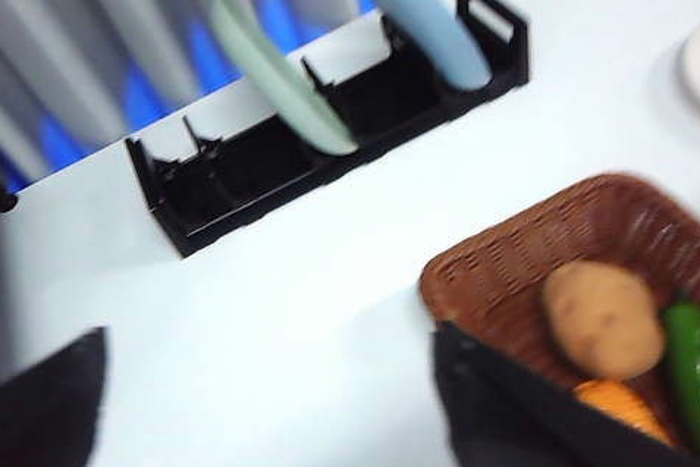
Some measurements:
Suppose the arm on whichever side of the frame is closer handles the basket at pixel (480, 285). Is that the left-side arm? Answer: no
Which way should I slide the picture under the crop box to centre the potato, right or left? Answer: left
